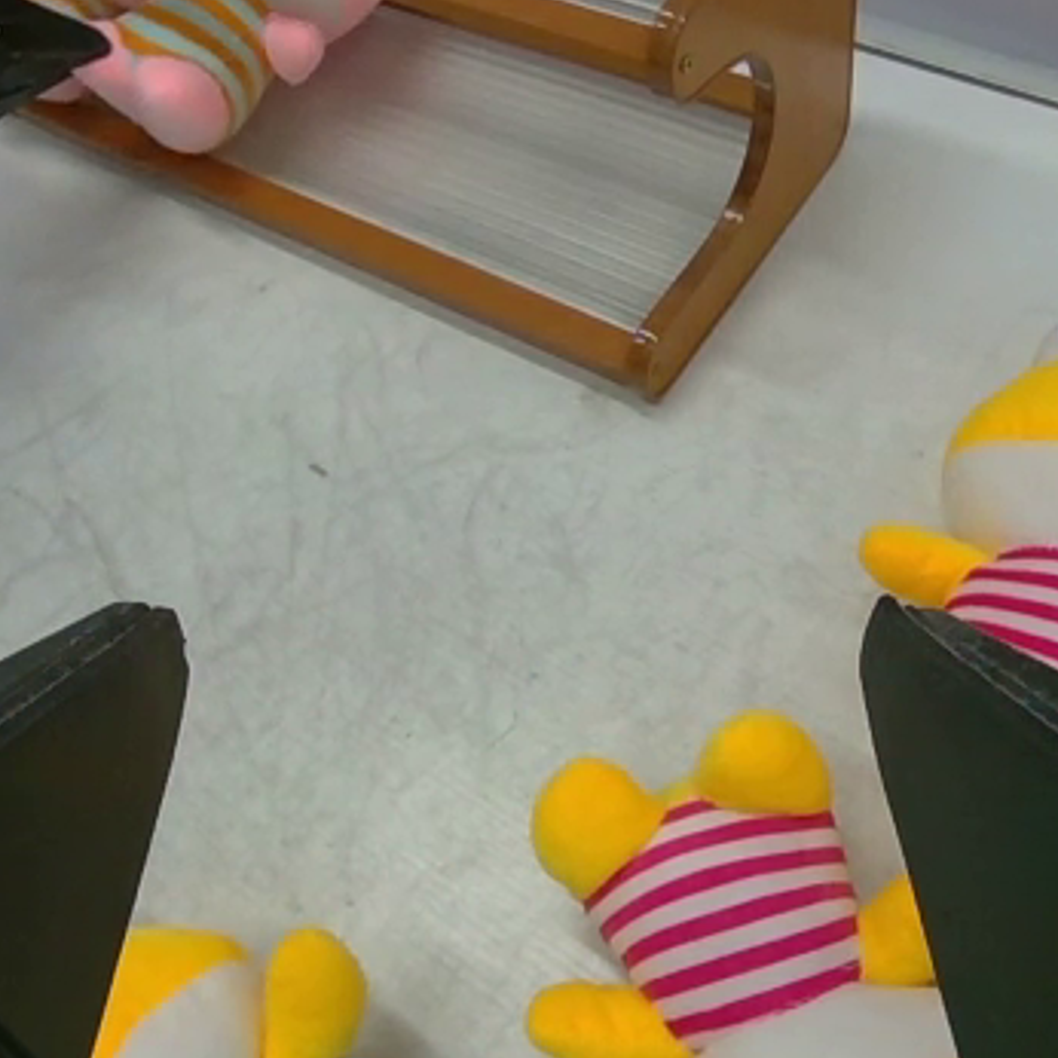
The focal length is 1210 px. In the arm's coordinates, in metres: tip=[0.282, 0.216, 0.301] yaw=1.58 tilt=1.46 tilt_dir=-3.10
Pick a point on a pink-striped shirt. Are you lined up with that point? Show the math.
Pink-striped shirt: pixel (729, 921)
Spot straight below the gripper: (677, 978)
Offset right in the image: about 0.017 m
Offset up in the image: about 0.015 m
Image right, in the arm's axes = (cos(yaw), sin(yaw)) = (cos(1.58), sin(1.58)) = (-0.009, 1.000)
Image up, in the arm's axes = (-sin(yaw), cos(yaw)) = (-1.000, -0.009)
Move = offset right * image right + offset up * image up = 0.017 * (-0.009, 1.000) + 0.015 * (-1.000, -0.009) = (-0.015, 0.017) m
New position = tip + move = (0.282, 0.216) + (-0.015, 0.017) = (0.267, 0.233) m
Length of the move = sqrt((-0.015)^2 + 0.017^2) = 0.023 m
Lined up (within 0.02 m)? 0.023 >= 0.02, so no
